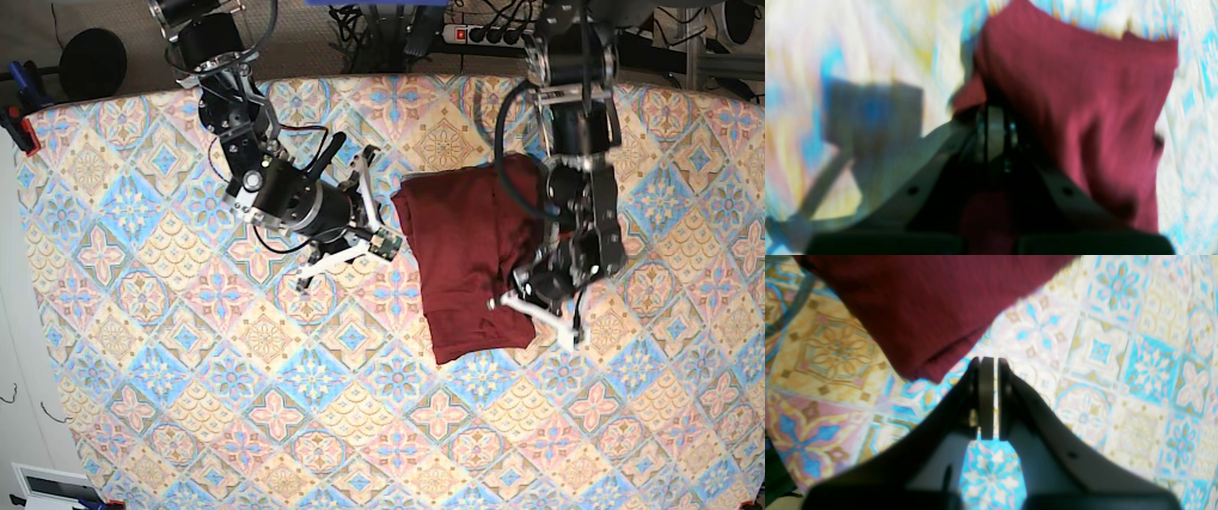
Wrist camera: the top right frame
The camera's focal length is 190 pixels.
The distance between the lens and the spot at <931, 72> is 100 mm.
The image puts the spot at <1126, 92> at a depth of 148 mm.
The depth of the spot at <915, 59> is 96 mm.
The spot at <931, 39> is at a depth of 98 mm.
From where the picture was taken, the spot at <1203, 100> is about 207 mm away.
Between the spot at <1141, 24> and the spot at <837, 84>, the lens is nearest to the spot at <837, 84>.
